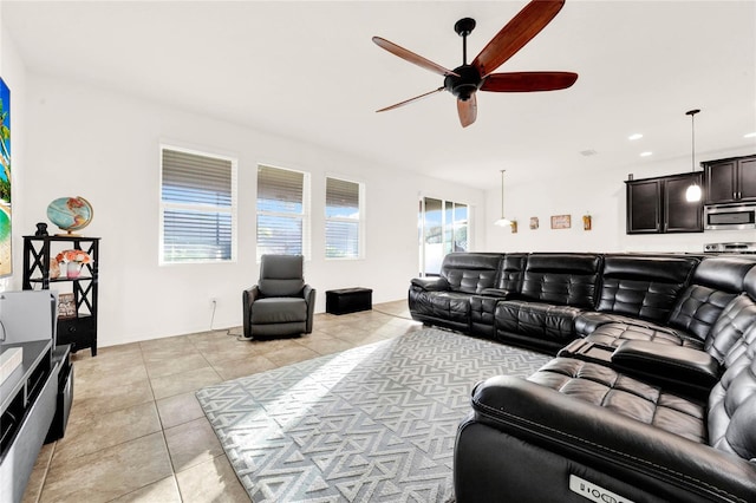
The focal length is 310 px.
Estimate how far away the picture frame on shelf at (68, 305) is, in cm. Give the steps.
Endpoints: (66, 293), (66, 318)
Physical size ~ 24.0 cm
Size in pixels = 318 - 293 = 25 px
Distance = focal length * physical size / size in pixels = 310 * 24.0 / 25 = 297.6 cm
